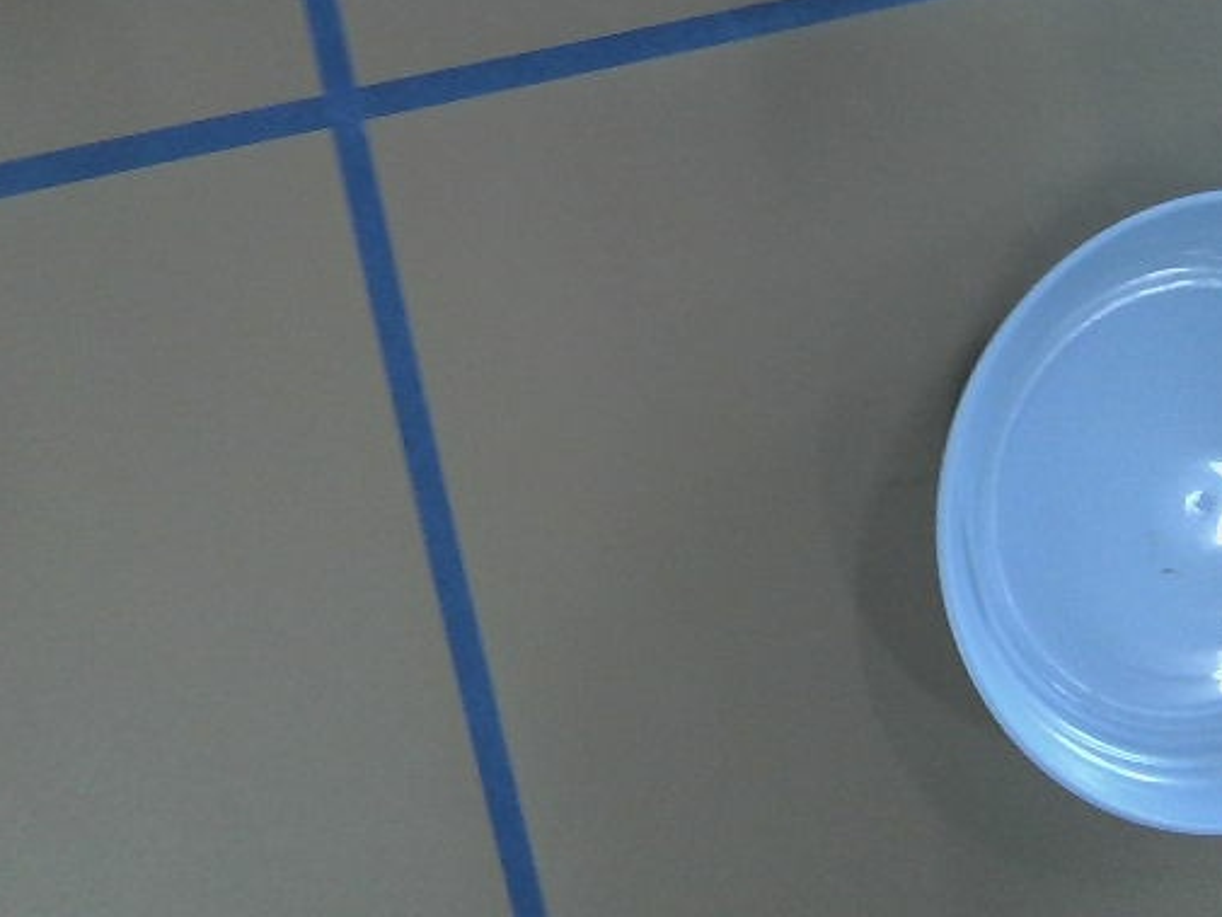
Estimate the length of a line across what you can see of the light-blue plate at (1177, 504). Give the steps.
True span ≈ 18.6 cm
Edge pixels: (1154, 206), (1154, 826)
Apparent span = 826 − 206 = 620 px
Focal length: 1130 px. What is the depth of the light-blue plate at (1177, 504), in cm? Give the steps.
Depth = focal length × true span / apparent span = 1130 × 18.6 / 620 = 33.9 cm
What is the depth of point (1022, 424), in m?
0.353
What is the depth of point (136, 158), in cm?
32.4
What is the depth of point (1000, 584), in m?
0.350
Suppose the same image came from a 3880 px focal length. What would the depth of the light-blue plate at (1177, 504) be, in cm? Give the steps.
Depth = focal length × true span / apparent span = 3880 × 18.6 / 620 = 116.4 cm
